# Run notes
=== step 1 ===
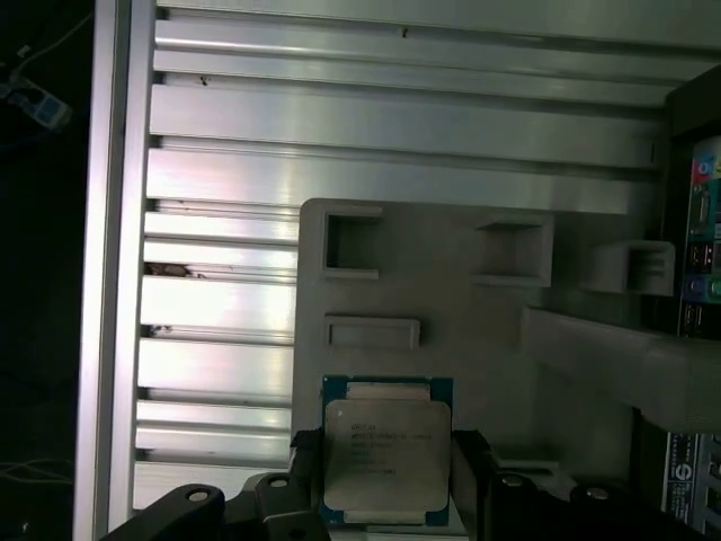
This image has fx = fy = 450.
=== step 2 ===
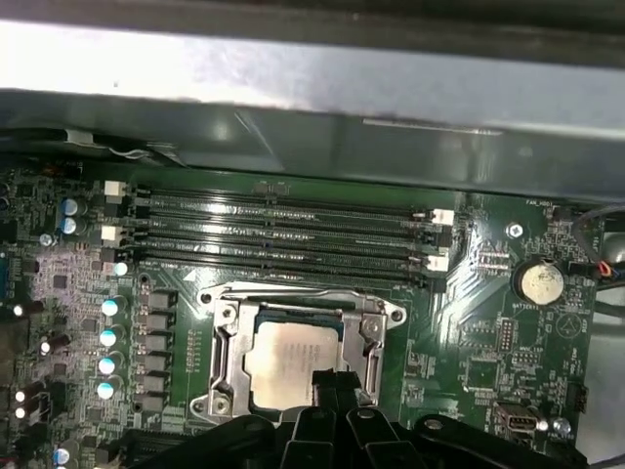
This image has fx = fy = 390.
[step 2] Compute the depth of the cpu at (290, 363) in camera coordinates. 18.8 centimeters.
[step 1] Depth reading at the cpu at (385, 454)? 14.6 centimeters.
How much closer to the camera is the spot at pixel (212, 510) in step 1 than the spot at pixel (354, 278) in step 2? 9.5 centimeters.
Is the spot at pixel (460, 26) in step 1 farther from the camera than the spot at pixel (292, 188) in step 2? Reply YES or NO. YES.
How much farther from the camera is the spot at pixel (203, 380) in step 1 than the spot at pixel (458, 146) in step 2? 18.1 centimeters.
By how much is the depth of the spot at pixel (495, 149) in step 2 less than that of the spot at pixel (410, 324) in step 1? 16.5 centimeters.
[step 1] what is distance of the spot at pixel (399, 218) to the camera 27.4 centimeters.
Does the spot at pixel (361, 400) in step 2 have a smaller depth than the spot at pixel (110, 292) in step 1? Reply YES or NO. YES.
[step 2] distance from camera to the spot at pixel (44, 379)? 19.9 centimeters.
